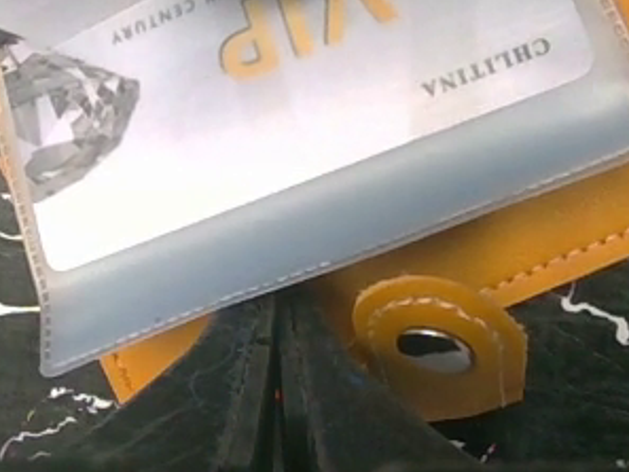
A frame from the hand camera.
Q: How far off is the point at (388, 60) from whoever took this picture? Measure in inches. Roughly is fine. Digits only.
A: 5
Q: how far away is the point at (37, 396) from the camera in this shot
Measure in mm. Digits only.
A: 168
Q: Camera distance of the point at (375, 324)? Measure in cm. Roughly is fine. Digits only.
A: 14
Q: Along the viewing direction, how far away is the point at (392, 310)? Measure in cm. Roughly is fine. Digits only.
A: 14
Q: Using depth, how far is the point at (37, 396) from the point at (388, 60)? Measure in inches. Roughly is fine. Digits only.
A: 4
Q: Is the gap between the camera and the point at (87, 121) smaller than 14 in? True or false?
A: true
